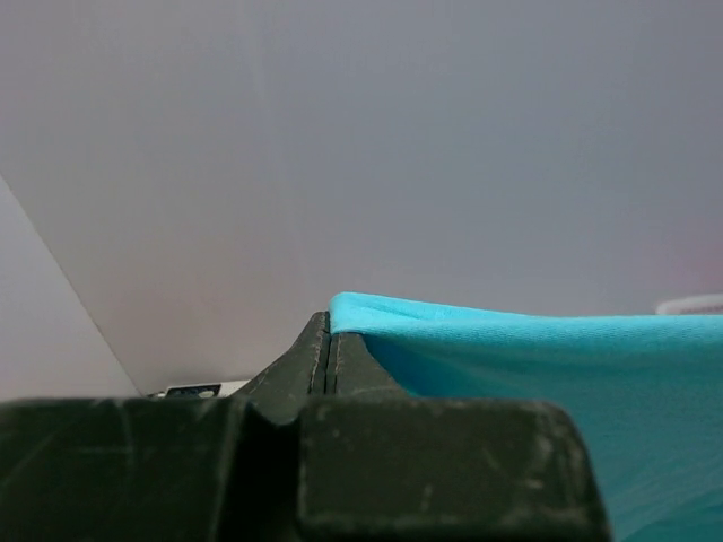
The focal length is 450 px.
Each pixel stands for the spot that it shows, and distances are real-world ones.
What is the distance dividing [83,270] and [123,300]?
3.18 inches

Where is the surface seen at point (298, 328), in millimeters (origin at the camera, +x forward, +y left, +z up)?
(793, 97, -94)

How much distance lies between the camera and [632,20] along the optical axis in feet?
1.676

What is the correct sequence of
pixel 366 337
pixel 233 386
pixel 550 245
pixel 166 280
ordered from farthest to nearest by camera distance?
pixel 233 386 > pixel 166 280 > pixel 550 245 > pixel 366 337

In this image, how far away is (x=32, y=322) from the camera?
25.37 inches

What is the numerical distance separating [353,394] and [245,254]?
0.648m

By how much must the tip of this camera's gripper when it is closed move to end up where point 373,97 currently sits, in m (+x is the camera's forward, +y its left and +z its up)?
(0.416, -0.031, 0.244)

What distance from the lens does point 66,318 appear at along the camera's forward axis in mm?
712

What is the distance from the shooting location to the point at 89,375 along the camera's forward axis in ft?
2.471

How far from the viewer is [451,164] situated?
24.09 inches

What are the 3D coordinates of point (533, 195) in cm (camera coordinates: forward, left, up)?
(63.6, -26.0, 11.4)

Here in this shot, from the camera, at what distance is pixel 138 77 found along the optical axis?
0.557 m

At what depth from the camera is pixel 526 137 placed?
1.929 ft

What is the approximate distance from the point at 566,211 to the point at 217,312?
587 millimetres

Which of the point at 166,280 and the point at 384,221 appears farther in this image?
the point at 166,280

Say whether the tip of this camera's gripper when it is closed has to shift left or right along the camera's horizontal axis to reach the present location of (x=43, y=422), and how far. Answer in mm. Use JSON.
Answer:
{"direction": "left", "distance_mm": 19}

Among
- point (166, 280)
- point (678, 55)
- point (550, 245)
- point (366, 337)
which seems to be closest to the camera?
point (366, 337)

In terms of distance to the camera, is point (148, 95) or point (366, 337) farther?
point (148, 95)

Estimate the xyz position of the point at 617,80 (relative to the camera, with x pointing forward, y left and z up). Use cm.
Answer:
(54.7, -33.0, 24.3)

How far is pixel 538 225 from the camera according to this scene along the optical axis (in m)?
0.663

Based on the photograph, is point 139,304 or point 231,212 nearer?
point 231,212

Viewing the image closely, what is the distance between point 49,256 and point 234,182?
33.1cm

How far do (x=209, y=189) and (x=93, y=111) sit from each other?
0.175 meters

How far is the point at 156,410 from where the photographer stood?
0.035 m

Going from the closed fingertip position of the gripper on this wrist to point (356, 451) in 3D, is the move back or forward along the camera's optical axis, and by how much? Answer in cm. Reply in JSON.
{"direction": "back", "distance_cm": 11.7}

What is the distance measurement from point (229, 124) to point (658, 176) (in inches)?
23.41

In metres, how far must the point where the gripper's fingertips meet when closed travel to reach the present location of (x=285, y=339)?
0.678
